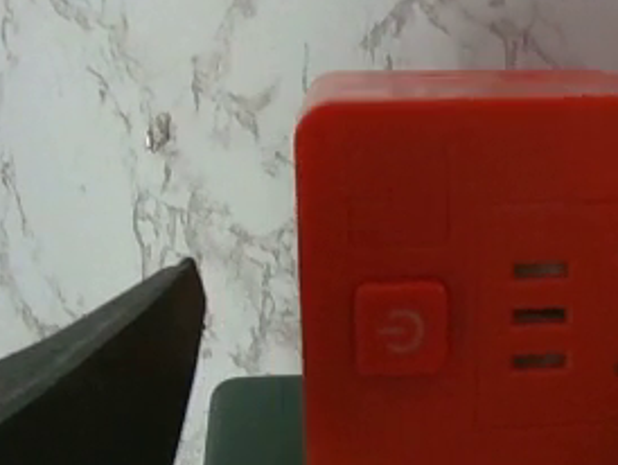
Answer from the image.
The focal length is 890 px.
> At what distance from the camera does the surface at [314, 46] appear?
Roughly 0.212 m.
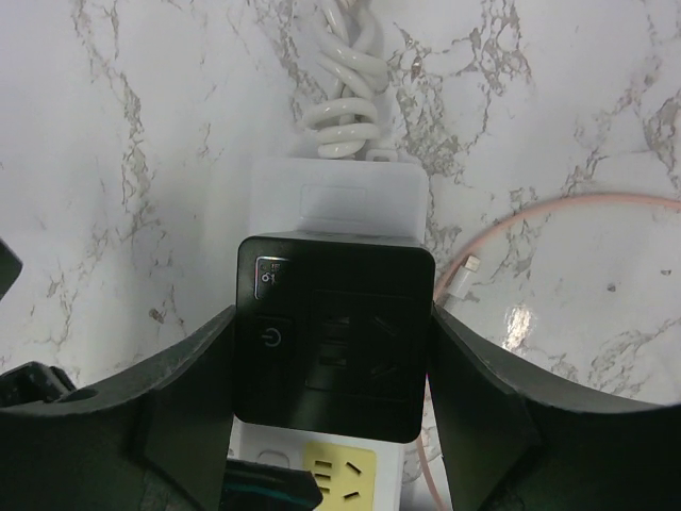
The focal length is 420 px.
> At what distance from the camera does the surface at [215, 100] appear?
Roughly 0.220 m.
